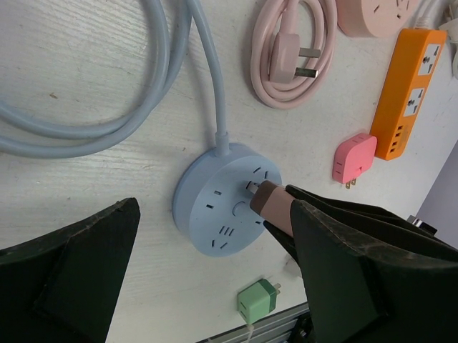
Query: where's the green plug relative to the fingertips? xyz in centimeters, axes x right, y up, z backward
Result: 4.6, -14.1, -19.5
